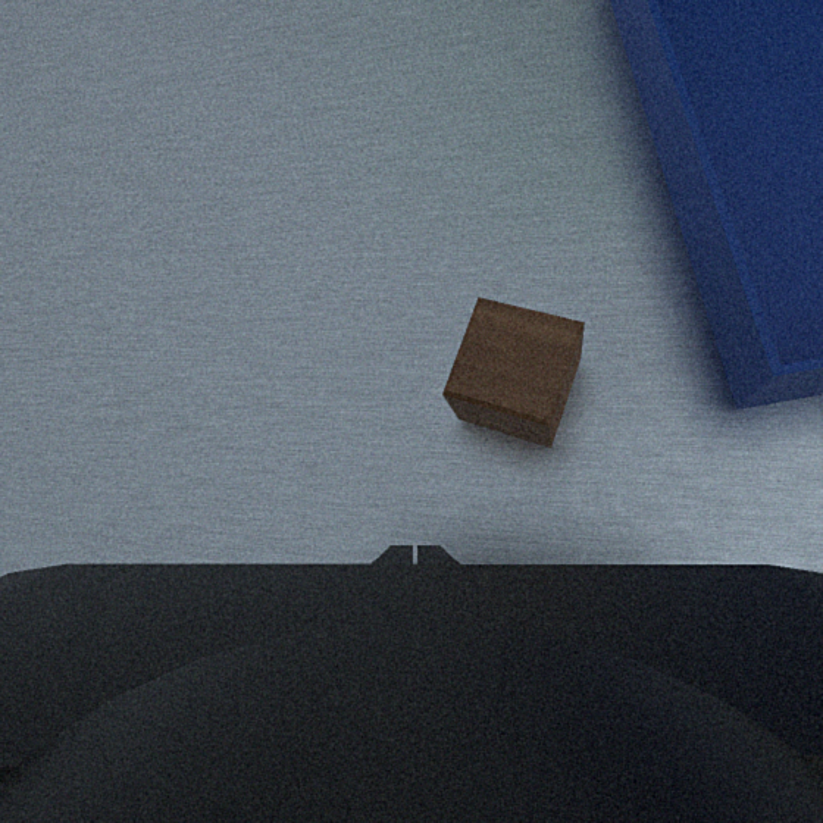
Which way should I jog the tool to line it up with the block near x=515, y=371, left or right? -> right
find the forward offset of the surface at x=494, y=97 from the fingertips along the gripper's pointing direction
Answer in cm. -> approx. 9.9 cm
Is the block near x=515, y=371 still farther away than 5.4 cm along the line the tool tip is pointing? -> no
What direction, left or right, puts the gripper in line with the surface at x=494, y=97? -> right
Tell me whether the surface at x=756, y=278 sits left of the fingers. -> no
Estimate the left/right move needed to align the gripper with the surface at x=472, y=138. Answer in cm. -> right by 2.3 cm
